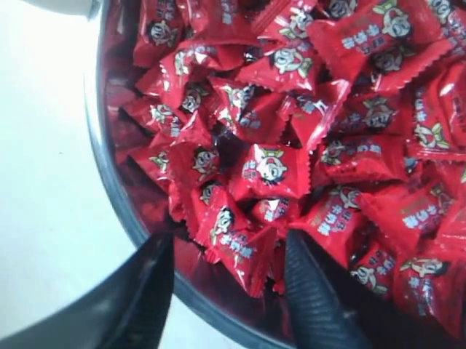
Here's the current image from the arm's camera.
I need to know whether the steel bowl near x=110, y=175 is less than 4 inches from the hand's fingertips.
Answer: Yes.
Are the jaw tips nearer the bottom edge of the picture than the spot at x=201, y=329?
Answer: No.
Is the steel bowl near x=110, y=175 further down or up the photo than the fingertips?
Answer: Up.
